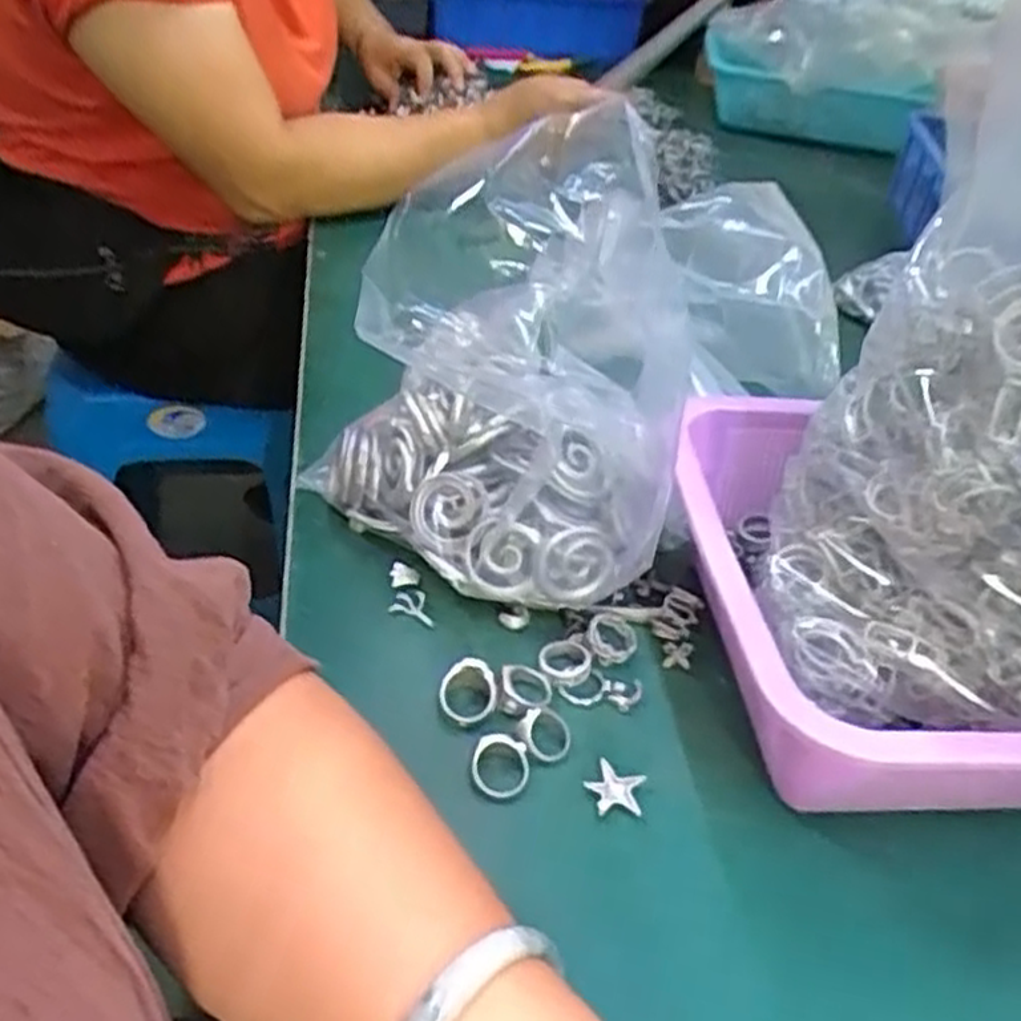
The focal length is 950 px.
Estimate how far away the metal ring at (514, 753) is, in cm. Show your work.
Endpoints: (499, 732), (499, 802)
Actual span ~ 2.8 cm
Span in the image = 802 - 732 = 70 px
Distance = focal length * actual span / span in the image = 950 * 2.8 / 70 = 38.0 cm
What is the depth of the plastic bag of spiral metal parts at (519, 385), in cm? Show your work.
Endpoints: (541, 119), (538, 608)
Actual span ~ 22.3 cm
Span in the image = sqrt((541 - 538)**2 + (608 - 119)**2) = 489 px
Distance = focal length * actual span / span in the image = 950 * 22.3 / 489 = 43.3 cm
